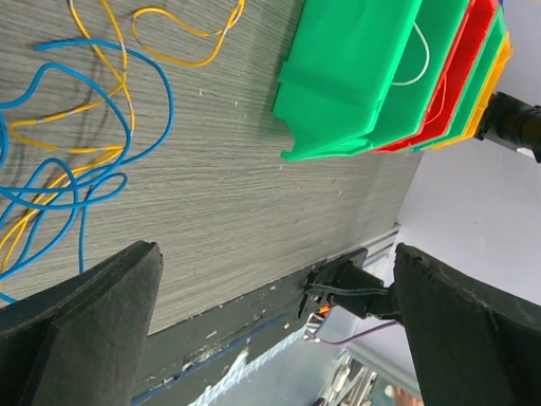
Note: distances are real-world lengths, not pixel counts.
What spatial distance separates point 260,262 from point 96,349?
0.30 m

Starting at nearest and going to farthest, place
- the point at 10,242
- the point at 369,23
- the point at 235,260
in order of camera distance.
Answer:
the point at 10,242
the point at 369,23
the point at 235,260

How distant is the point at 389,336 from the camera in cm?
86.3

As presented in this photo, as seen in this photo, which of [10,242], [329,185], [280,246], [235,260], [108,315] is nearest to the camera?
[108,315]

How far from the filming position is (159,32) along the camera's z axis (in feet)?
0.65

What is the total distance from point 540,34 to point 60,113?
0.81 metres

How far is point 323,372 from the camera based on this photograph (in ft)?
2.71

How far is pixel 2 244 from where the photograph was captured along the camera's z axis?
0.572 ft

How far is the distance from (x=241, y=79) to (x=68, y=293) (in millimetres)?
195

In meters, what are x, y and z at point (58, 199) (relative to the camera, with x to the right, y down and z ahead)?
(-0.097, -0.002, 0.193)

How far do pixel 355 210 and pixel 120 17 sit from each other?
43.8cm

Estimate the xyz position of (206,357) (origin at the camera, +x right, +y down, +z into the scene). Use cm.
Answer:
(-5.8, 14.2, 38.3)

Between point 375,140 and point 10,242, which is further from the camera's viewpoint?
point 375,140

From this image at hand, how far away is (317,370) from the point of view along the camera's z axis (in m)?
0.77

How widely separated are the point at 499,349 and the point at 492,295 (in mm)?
18

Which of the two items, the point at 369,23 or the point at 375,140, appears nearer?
the point at 369,23

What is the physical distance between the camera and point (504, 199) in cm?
75.2

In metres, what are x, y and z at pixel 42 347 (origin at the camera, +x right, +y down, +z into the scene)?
(-0.041, 0.026, 0.076)

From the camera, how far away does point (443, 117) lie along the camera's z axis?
0.44 metres

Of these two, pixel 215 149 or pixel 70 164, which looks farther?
pixel 215 149

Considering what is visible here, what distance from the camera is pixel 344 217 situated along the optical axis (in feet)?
1.77

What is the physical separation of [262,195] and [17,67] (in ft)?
0.69

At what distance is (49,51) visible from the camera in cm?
16.1
